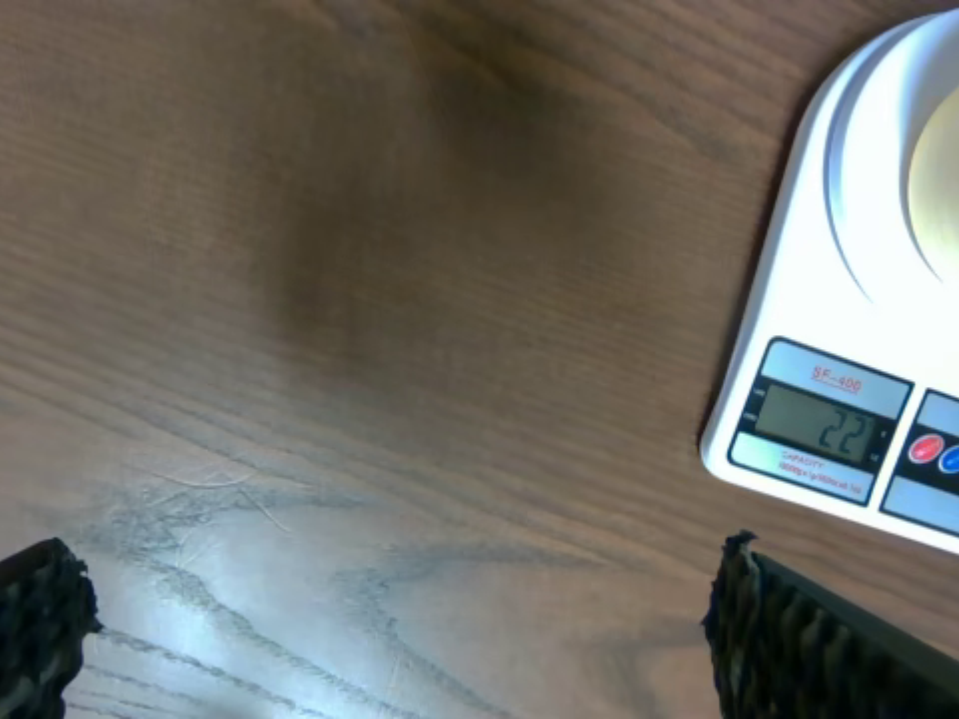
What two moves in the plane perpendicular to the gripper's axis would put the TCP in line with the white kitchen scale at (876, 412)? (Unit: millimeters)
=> 195 right / 64 down
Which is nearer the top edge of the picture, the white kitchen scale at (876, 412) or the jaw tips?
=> the white kitchen scale at (876, 412)
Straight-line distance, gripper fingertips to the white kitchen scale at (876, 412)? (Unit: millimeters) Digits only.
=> 260
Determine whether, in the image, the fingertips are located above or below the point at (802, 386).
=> below
